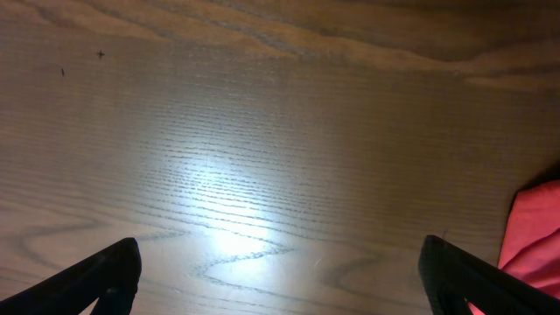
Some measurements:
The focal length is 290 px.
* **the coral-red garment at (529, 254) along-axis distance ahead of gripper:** 13.8cm
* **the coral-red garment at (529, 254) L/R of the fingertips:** Right
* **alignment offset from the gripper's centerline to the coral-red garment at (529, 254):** 24.2cm right; 12.7cm down
